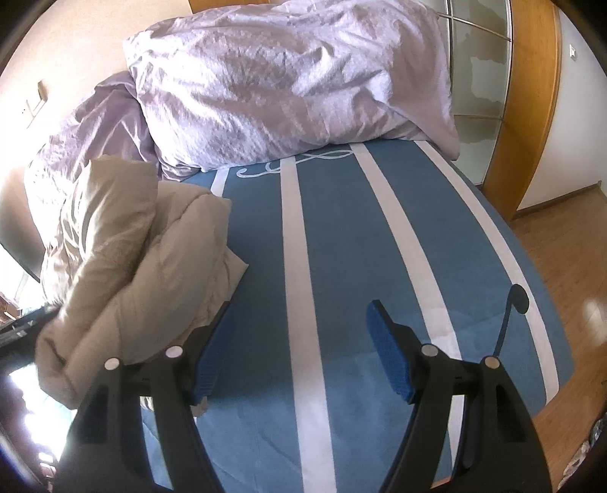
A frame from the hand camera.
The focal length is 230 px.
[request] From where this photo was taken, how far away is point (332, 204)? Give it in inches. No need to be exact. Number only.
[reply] 12
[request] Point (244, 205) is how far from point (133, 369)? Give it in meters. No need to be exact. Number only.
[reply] 0.30
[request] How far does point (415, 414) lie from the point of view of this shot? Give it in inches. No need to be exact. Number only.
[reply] 2
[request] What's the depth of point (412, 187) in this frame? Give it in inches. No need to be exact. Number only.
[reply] 12
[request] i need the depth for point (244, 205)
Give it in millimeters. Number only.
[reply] 344
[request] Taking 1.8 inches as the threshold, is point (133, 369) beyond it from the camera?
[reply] yes
